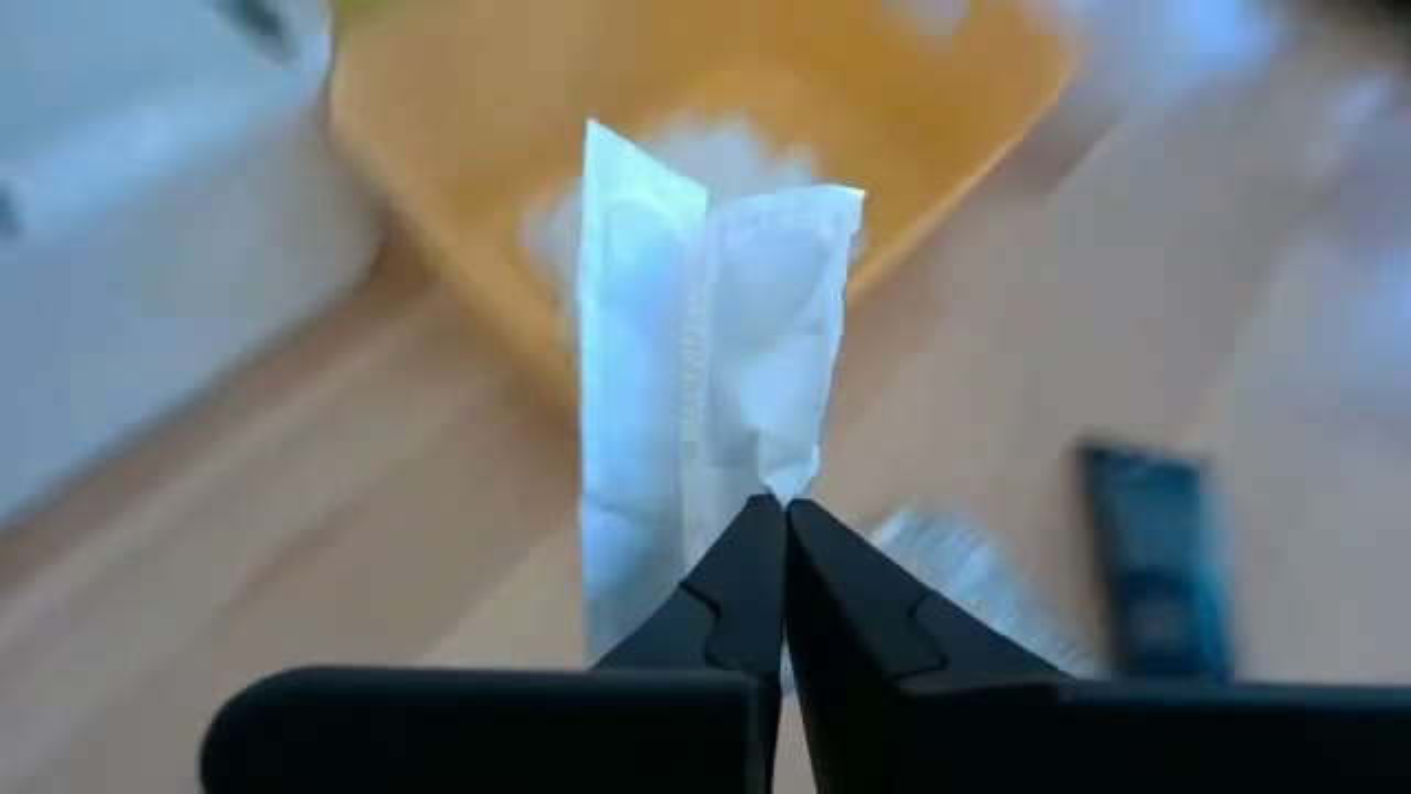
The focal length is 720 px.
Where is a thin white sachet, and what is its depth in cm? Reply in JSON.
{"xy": [713, 285], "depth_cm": 11.1}
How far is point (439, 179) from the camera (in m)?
0.233
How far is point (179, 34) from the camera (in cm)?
25.8
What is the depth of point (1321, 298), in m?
0.299
